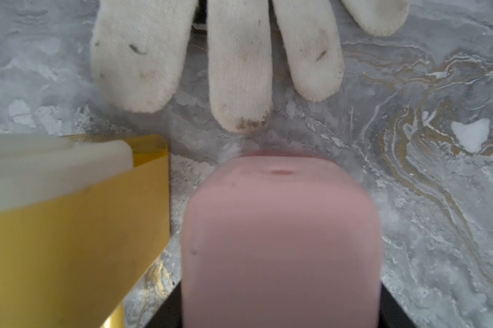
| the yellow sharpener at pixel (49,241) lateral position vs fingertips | 0.062 meters left |
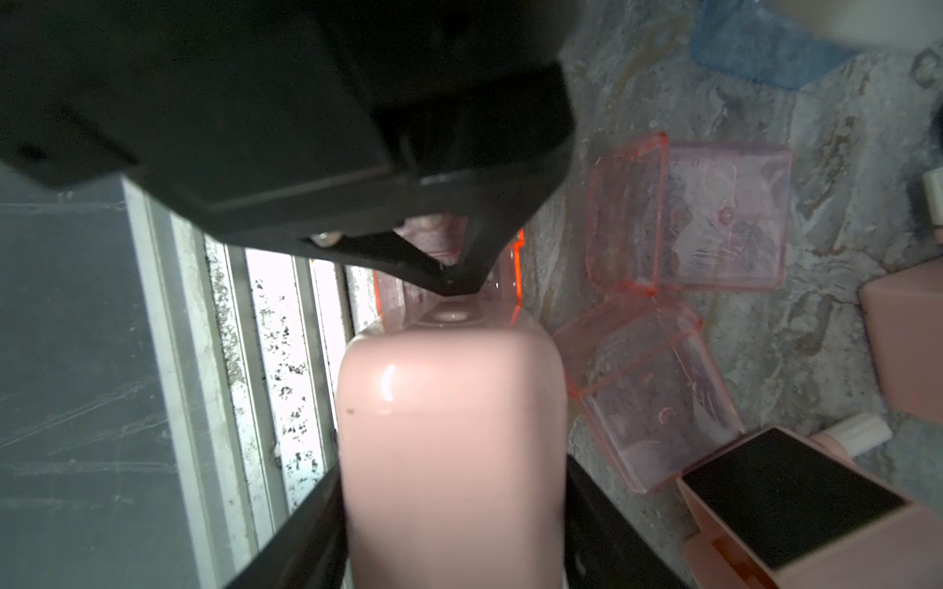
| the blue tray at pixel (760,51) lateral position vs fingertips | 0.124 meters right |
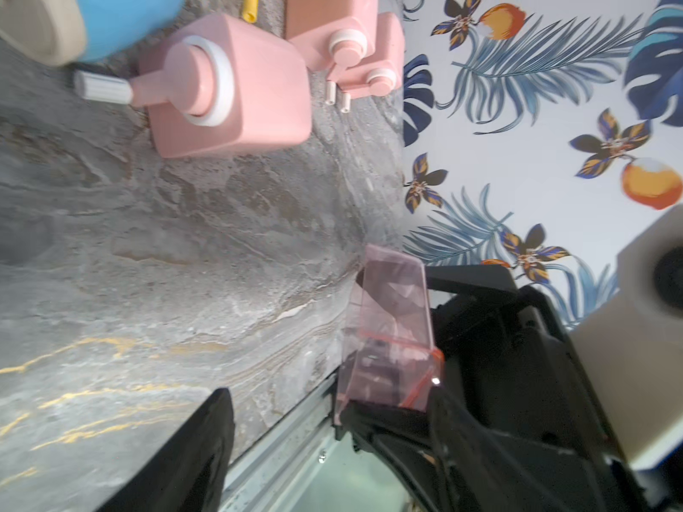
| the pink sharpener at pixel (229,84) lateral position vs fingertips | 0.045 meters left |
